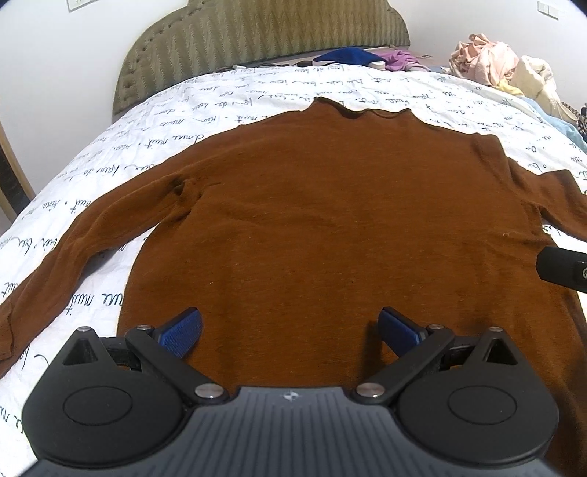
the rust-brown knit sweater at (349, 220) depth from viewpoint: 0.223 m
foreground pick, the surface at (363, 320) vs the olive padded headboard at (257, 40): the surface at (363, 320)
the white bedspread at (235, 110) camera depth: 0.428 m
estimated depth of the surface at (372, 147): 0.303 m
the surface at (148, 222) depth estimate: 0.242 m
